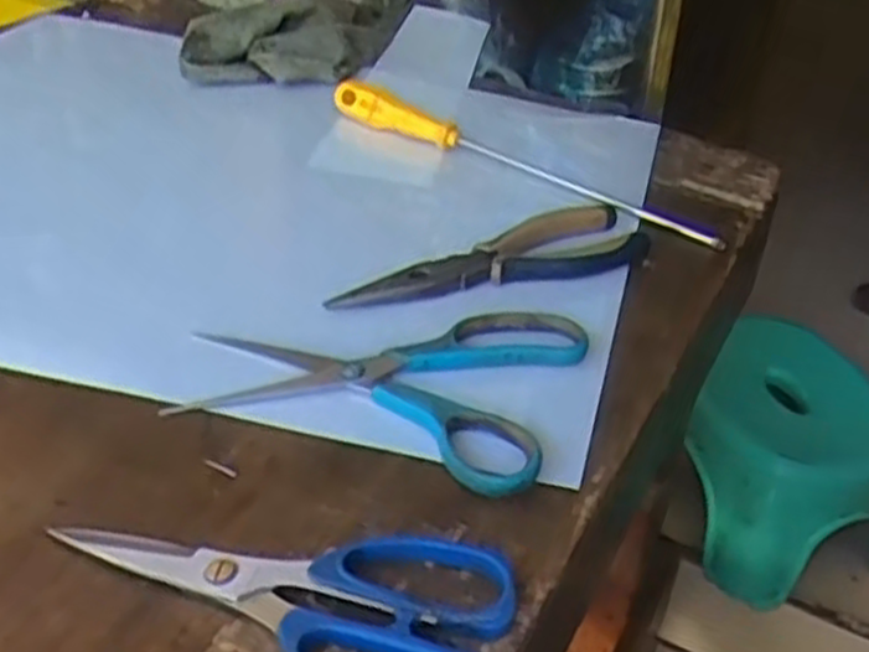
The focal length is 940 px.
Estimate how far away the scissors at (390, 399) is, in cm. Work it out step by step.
Edge pixels: (168, 406), (515, 493)
Real span across the view ≈ 17.5 cm
Span in the image = √((515 - 168)² + (493 - 406)²) = 358 px
Depth = focal length × real span / span in the image = 940 × 17.5 / 358 = 45.9 cm
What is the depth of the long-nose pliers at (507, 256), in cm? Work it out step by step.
Edge pixels: (324, 301), (649, 247)
Real span across the view ≈ 18.8 cm
Span in the image = √((649 - 324)² + (301 - 247)²) = 329 px
Depth = focal length × real span / span in the image = 940 × 18.8 / 329 = 53.7 cm
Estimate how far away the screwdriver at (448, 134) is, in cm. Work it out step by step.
Edge pixels: (337, 85), (718, 250)
Real span across the view ≈ 28.2 cm
Span in the image = √((718 - 337)² + (250 - 85)²) = 415 px
Depth = focal length × real span / span in the image = 940 × 28.2 / 415 = 63.9 cm
